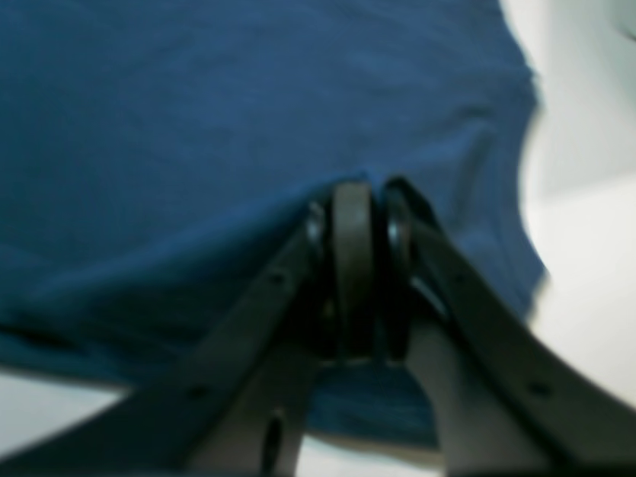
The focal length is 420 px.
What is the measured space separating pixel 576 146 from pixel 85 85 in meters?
0.32

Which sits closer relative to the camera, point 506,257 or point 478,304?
point 478,304

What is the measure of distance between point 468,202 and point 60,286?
222 mm

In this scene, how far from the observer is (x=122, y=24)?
25.4cm

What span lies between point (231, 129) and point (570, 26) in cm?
29.4

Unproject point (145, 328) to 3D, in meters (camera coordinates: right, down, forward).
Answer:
(-0.072, 0.038, 0.187)

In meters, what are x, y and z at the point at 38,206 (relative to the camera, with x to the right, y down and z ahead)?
(-0.133, -0.015, 0.220)

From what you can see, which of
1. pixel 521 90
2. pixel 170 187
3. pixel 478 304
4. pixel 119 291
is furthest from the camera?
pixel 521 90

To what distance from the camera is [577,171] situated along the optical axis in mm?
285

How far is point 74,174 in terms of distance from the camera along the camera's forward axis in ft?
0.74

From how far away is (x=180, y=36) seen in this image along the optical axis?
25.9 centimetres

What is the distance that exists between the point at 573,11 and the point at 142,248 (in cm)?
37.9

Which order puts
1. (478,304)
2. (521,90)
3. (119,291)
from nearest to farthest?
(478,304) → (119,291) → (521,90)

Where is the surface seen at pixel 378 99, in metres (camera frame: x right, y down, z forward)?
(0.040, -0.090, 0.269)

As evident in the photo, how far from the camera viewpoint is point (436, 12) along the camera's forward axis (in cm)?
30.0

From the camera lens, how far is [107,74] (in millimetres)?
244

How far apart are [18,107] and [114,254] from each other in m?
0.09

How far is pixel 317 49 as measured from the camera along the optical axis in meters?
0.27

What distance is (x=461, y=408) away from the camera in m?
0.07

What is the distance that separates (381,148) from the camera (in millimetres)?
260

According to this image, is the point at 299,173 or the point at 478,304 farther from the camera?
the point at 299,173

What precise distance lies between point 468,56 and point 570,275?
0.560 ft
